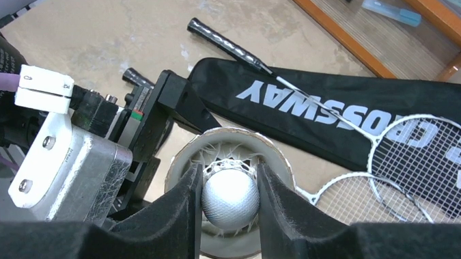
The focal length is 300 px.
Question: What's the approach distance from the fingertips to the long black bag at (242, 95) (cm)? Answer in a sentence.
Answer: Moving straight along its axis, the tool tip reaches the level of the long black bag at (242, 95) after 33.4cm.

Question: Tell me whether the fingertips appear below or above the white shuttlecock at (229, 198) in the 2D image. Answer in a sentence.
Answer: The fingertips appear above the white shuttlecock at (229, 198) in the 2D image.

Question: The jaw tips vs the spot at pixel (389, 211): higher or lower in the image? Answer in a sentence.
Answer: The jaw tips are higher in the image.

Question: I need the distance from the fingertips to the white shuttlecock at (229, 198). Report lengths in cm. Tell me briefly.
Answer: The white shuttlecock at (229, 198) sits 2.6cm from the gripper's fingertips.

